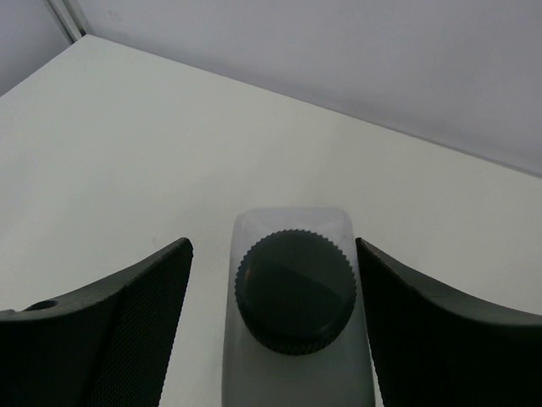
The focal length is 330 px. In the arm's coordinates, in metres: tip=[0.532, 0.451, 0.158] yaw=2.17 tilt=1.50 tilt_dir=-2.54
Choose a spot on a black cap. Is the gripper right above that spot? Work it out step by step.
Black cap: pixel (295, 293)
Going straight down, the gripper lands at: (284, 326)
Gap right in the picture ≈ 0.010 m
Gap up in the picture ≈ -0.038 m, ignoring height (the point only appears above the landing spot because of the viewpoint)
Picture right, in the arm's axes = (cos(yaw), sin(yaw)) = (cos(2.17), sin(2.17)) = (-0.564, 0.826)
Picture up, in the arm's axes = (-sin(yaw), cos(yaw)) = (-0.826, -0.564)
Move = gap right · picture right + gap up · picture up = 0.010 · (-0.564, 0.826) + (-0.038) · (-0.826, -0.564) = (0.026, 0.030) m
Target = tip + move = (0.532, 0.451) + (0.026, 0.030) = (0.558, 0.481) m
Length of the move = √(0.026² + 0.030²) = 0.040 m
Lined up (within 0.02 m)? 0.040 ≥ 0.02, so no
